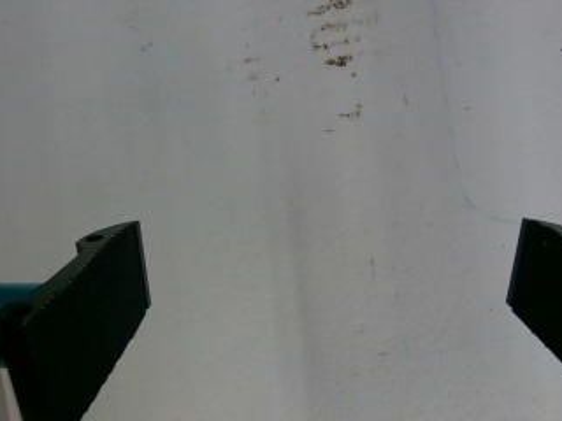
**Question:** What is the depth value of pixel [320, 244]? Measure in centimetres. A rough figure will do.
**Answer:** approximately 24 centimetres

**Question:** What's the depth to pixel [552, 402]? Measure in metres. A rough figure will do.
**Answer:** approximately 0.24 metres

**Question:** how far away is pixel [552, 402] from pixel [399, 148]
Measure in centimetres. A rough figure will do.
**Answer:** approximately 19 centimetres

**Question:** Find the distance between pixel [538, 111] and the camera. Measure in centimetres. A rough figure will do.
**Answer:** approximately 24 centimetres

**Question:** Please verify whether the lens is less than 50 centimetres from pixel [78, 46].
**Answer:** yes

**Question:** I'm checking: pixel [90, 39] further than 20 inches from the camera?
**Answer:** no

